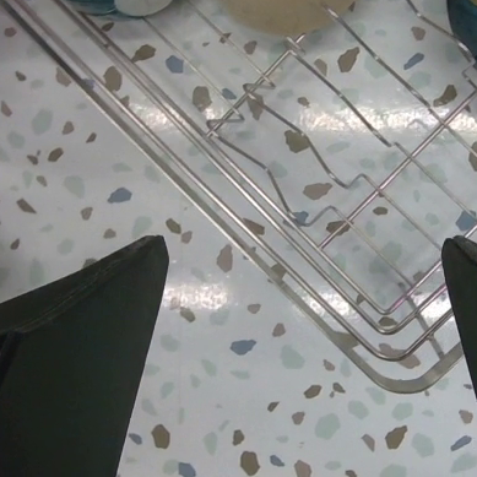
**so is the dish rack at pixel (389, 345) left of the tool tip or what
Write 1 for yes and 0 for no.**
0

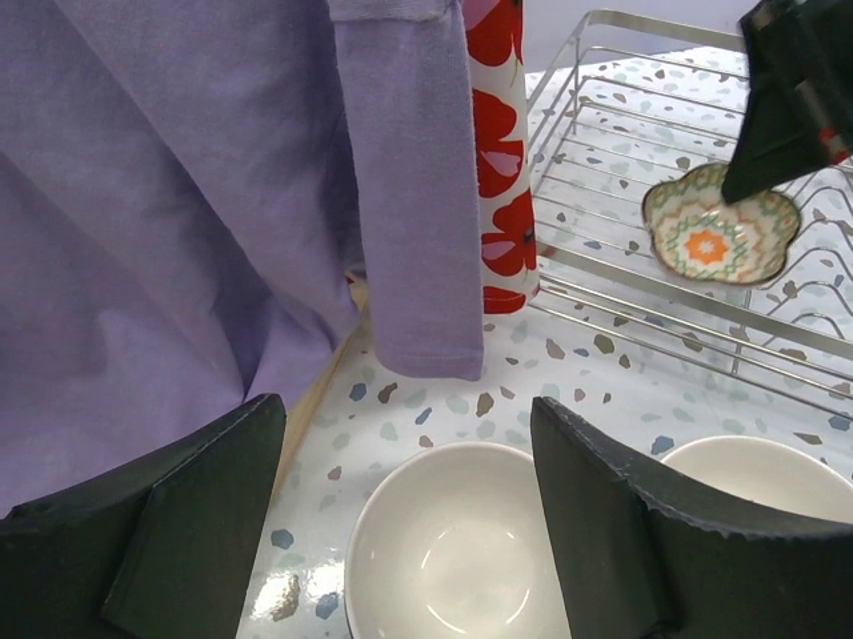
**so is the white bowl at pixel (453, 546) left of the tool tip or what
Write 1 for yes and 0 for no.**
0

